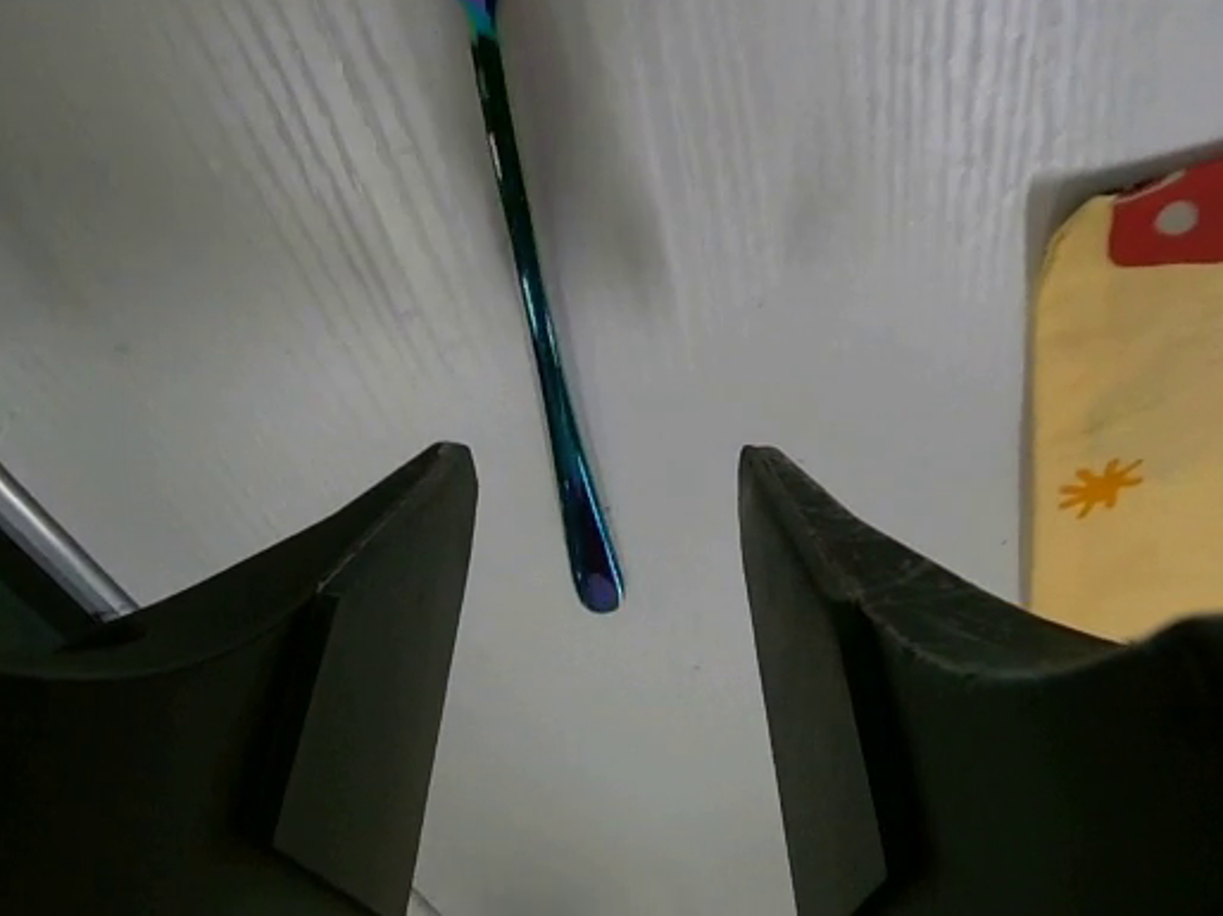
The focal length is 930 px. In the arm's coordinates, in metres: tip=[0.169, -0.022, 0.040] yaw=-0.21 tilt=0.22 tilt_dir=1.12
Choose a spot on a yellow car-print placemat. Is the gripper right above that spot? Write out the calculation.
Yellow car-print placemat: at (1212, 310)
Spot straight below the gripper: (594, 338)
Gap right in the image ≈ 0.116 m
Gap up in the image ≈ 0.003 m
Image right, in the arm's axes = (cos(yaw), sin(yaw)) = (cos(-0.21), sin(-0.21)) = (0.978, -0.208)
Image up, in the arm's axes = (-sin(yaw), cos(yaw)) = (0.208, 0.978)
Move = gap right * image right + gap up * image up = 0.116 * (0.978, -0.208) + 0.003 * (0.208, 0.978) = (0.114, -0.021) m
Target = tip + move = (0.169, -0.022) + (0.114, -0.021) = (0.283, -0.043) m
Length of the move = sqrt(0.114^2 + (-0.021)^2) = 0.116 m
Lined up (within 0.02 m)? 0.116 >= 0.02, so no
